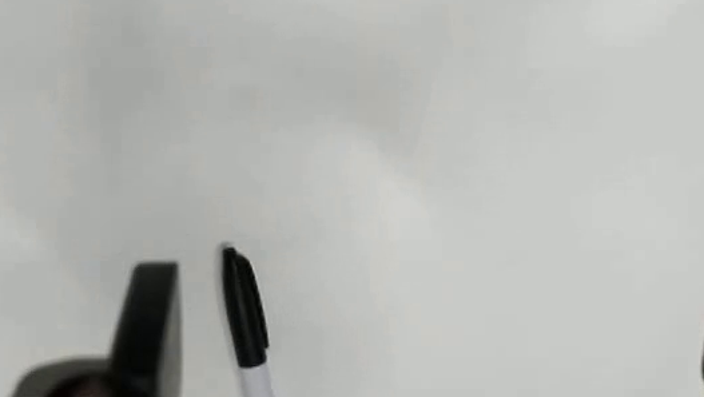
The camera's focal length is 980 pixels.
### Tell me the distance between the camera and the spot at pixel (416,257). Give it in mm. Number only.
449

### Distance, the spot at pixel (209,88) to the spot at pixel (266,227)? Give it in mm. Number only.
67

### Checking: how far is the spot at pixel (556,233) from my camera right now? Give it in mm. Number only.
453

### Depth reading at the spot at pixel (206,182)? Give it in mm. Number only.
433

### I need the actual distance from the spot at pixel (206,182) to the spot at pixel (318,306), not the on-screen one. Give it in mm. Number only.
77

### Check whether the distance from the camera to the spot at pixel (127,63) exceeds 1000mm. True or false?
false

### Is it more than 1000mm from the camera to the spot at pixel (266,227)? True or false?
false

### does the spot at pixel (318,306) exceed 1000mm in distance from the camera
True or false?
false

